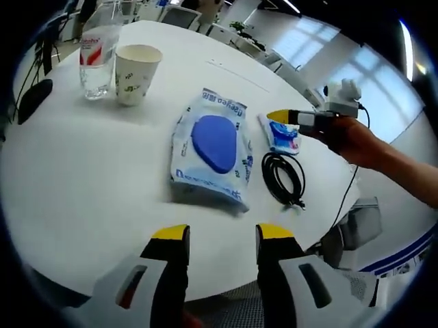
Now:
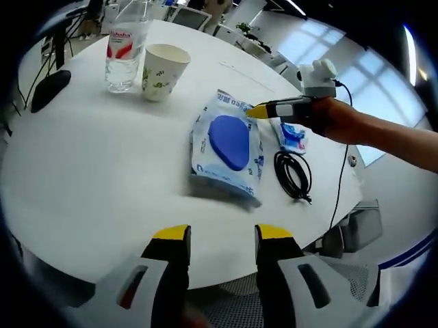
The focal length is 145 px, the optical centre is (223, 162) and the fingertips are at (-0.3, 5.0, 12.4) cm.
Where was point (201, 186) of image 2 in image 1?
[182, 193]
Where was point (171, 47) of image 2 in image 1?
[143, 47]
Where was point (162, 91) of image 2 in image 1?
[135, 95]
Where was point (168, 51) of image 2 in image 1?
[137, 52]
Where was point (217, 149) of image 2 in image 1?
[200, 151]
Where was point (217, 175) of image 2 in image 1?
[199, 181]
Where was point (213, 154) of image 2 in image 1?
[196, 156]
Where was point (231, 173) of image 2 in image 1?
[216, 176]
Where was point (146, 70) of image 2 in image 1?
[117, 74]
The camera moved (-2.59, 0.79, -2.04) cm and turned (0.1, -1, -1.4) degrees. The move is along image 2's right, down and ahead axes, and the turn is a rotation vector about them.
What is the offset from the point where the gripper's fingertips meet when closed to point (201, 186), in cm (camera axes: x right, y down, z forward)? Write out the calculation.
Match in image 1: (182, 193)
Lens distortion: too large to triangulate
Depth ≈ 17.1 cm
Right of the camera = (x - centre x) × depth / focal length = (201 - 223) × 17.1 / 145 = -2.6 cm
Down from the camera = (y - centre y) × depth / focal length = (186 - 162) × 17.1 / 145 = 2.8 cm
From the fingertips = (right, down, depth) - fingertips = (-2.6, 2.8, 17.1) - (-0.3, 5.0, 12.4) = (-2.3, -2.2, 4.7) cm
If I closed now, would that point be between the fingertips? no
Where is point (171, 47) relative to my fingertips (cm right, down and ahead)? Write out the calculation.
Match in image 1: (143, 47)
Lens distortion: too large to triangulate
Depth ≈ 15.8 cm
Right of the camera ≈ -8.0 cm
Down from the camera ≈ -17.7 cm
From the fingertips = (right, down, depth) - fingertips = (-8.0, -17.7, 15.8) - (-0.3, 5.0, 12.4) = (-7.7, -22.7, 3.4) cm
If I closed now, would that point be between the fingertips? no
